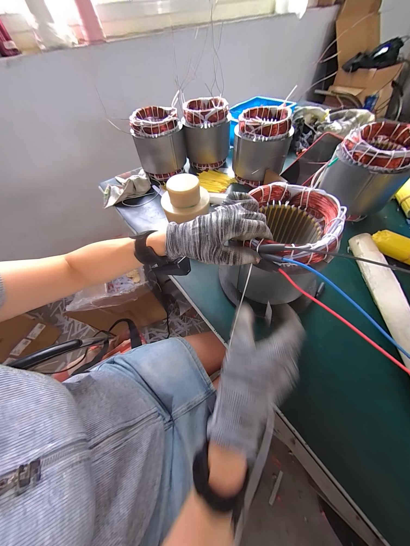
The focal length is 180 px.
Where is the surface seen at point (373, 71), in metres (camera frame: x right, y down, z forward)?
(1.054, -1.263, 1.122)

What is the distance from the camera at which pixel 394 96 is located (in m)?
1.340

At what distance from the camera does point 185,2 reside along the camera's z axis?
2.563 feet

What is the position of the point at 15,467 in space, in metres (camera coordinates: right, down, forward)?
(-0.158, 0.162, 0.149)

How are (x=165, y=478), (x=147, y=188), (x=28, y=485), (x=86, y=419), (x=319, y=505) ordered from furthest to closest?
(x=319, y=505) > (x=147, y=188) > (x=165, y=478) > (x=86, y=419) > (x=28, y=485)

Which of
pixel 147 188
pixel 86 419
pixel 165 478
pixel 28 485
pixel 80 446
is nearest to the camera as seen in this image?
pixel 28 485

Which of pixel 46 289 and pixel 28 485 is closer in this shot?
pixel 28 485

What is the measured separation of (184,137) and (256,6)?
3.480 feet

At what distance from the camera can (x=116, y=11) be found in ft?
2.269

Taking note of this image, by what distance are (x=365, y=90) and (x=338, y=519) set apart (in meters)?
2.174

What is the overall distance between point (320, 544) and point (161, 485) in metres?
0.814

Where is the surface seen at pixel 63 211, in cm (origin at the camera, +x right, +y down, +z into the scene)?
(-81.2, -35.2, 102.9)

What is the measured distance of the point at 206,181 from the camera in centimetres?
58.3

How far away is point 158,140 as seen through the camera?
0.502 metres

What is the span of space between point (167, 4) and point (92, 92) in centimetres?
51.3

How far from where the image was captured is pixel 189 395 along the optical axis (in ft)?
1.323

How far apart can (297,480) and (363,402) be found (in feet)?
2.593

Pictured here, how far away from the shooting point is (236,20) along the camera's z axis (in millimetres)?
914

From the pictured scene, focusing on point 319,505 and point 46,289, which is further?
point 319,505

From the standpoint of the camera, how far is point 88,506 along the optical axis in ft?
0.563

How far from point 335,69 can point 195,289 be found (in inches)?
75.55

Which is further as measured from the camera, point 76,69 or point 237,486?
point 76,69

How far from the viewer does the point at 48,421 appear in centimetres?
18.7
